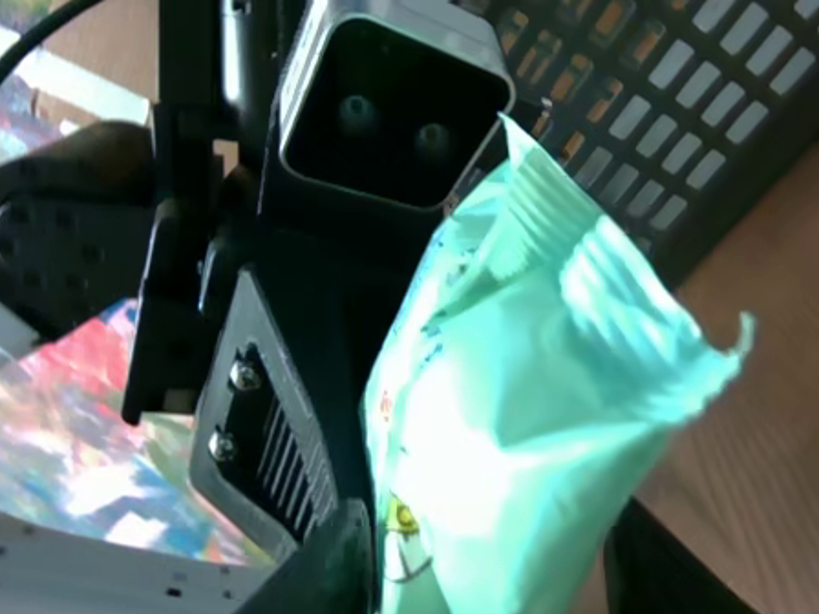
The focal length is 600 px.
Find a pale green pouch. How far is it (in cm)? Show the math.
Location: (545, 366)
Edges: (382, 592), (626, 238)
Span in pixels = sqrt((626 - 382)**2 + (592 - 238)**2) = 430 px
Actual span ~ 5.9 cm
Depth = focal length * actual span / span in pixels = 600 * 5.9 / 430 = 8.2 cm
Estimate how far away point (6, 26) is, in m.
0.679
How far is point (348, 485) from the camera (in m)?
0.103
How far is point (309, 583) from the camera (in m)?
0.065
